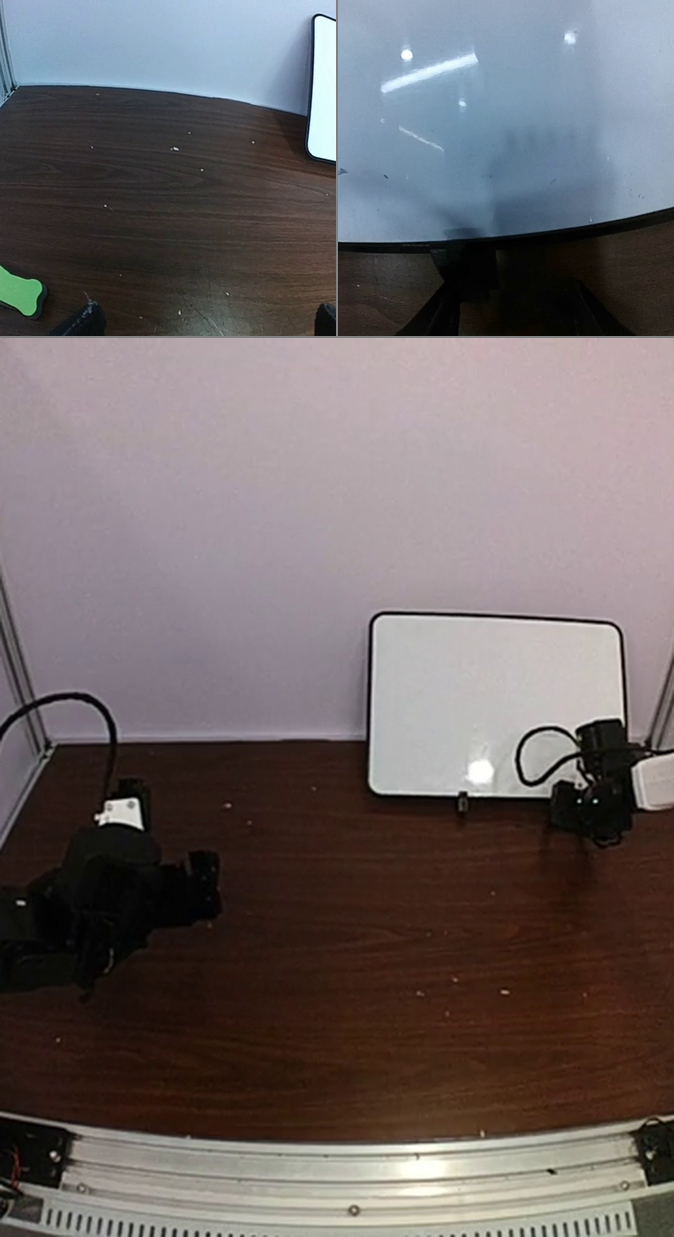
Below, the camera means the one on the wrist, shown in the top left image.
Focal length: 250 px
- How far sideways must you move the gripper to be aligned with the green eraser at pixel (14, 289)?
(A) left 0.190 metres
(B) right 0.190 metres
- A
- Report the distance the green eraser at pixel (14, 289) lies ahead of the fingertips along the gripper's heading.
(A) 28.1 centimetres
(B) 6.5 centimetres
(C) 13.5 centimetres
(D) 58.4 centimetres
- B
